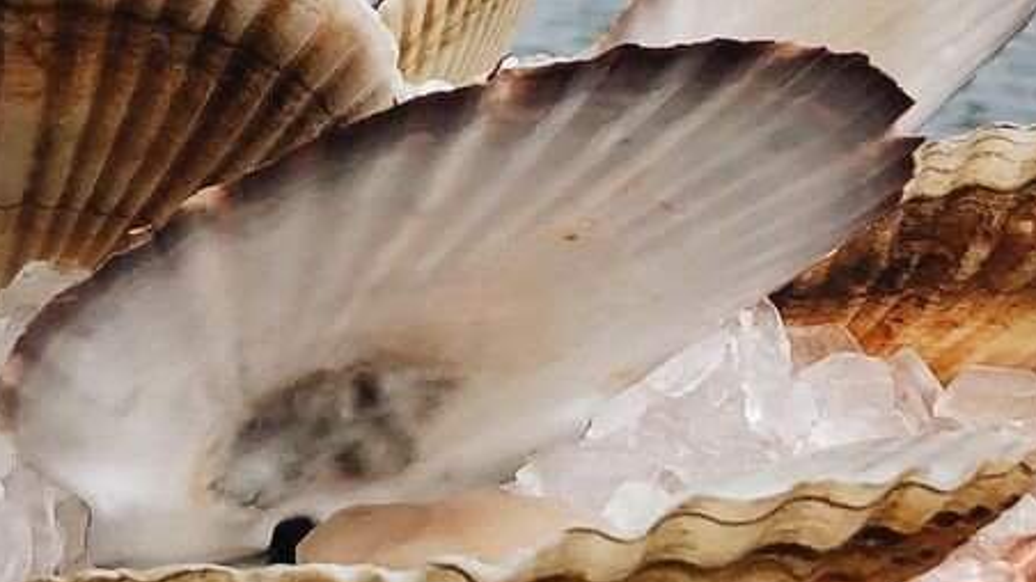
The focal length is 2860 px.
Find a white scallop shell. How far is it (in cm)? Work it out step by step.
Location: (443, 287)
Edges: (28, 459), (897, 95)
Span in the image = √((897 - 28)² + (459 - 95)²) = 942 px
Real span ≈ 14.1 cm
Distance from the camera = focal length · real span / span in the image = 2860 · 14.1 / 942 = 42.8 cm
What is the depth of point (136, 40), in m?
0.459
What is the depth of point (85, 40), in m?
0.459
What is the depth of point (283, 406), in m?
0.439
